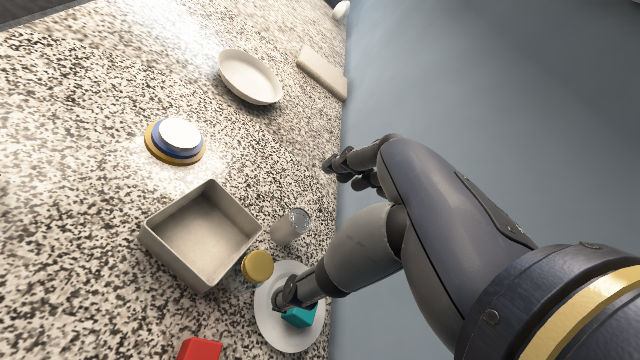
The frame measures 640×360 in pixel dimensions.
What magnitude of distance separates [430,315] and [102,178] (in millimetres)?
552

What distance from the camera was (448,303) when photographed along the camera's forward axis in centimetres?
6.8

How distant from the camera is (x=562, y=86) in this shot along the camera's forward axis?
1.350 ft

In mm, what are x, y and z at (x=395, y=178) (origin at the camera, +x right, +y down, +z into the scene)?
(33, -1, 108)

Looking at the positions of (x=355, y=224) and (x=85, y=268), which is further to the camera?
(x=85, y=268)

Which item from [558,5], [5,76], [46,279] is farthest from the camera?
[558,5]

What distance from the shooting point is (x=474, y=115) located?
0.531m

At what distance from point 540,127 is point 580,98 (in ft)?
0.199

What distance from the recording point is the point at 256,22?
108.9 cm

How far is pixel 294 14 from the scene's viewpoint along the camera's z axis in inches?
56.46

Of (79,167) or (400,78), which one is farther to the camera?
(400,78)

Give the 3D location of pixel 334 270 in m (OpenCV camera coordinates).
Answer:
(0.007, 0.041, 0.111)

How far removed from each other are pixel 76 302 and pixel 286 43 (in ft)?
3.878

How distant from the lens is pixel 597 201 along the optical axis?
1.014ft

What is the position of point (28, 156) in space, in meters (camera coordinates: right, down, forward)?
(-0.458, -0.037, 0.386)

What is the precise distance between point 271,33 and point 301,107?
1.456ft

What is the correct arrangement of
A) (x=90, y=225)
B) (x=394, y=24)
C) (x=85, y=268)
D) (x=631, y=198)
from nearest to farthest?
(x=631, y=198) → (x=85, y=268) → (x=90, y=225) → (x=394, y=24)

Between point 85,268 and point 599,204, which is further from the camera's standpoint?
point 85,268

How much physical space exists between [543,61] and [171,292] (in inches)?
31.00

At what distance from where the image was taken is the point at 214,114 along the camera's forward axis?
2.193 ft

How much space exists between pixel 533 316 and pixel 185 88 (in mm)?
771

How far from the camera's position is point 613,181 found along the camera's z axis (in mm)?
306

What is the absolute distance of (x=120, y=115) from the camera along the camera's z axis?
0.508 m
